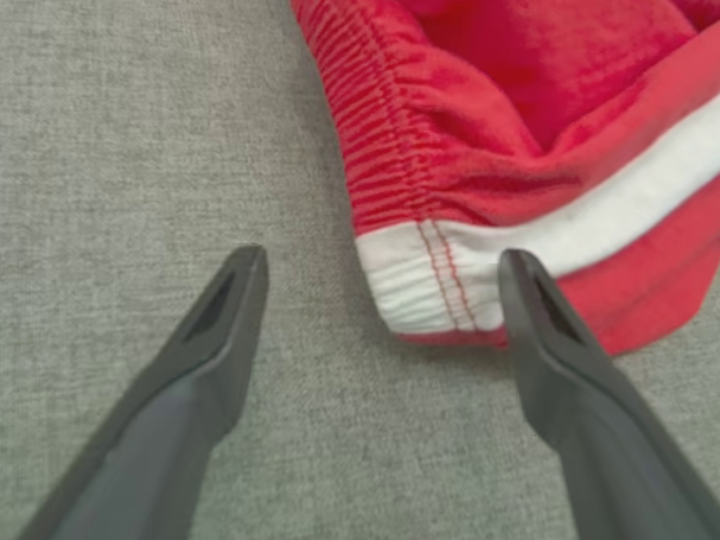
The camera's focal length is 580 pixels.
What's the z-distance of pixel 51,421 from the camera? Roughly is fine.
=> Maybe 103 millimetres.
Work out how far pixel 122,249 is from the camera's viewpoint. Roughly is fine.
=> 119 millimetres, roughly.
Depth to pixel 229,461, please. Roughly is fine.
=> 109 millimetres, roughly.
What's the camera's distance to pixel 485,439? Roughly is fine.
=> 125 millimetres or so.
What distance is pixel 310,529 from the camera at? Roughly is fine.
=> I'd estimate 108 millimetres.
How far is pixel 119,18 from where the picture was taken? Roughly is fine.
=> About 148 millimetres.
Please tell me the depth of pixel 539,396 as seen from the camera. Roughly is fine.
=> That's 84 millimetres.
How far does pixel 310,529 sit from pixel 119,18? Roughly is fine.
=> My estimate is 132 millimetres.
